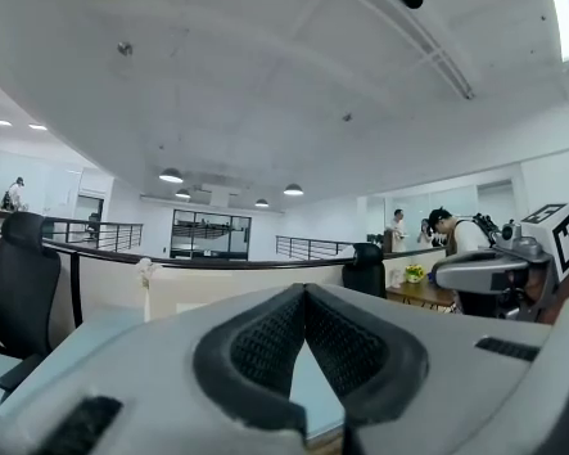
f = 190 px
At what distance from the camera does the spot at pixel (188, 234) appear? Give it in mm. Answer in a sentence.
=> Relative to the camera, the spot at pixel (188, 234) sits at a depth of 7445 mm.
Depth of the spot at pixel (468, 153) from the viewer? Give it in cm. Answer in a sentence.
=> From where the picture was taken, the spot at pixel (468, 153) is about 214.1 cm away.
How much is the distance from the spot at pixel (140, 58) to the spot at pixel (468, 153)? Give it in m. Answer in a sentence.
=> The real-world distance between the spot at pixel (140, 58) and the spot at pixel (468, 153) is approximately 5.498 m.
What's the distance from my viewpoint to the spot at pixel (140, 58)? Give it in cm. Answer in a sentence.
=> The spot at pixel (140, 58) is at a depth of 195.1 cm.
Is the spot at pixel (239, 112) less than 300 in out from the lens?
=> yes
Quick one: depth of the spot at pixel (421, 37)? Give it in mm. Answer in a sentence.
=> Relative to the camera, the spot at pixel (421, 37) sits at a depth of 1250 mm.
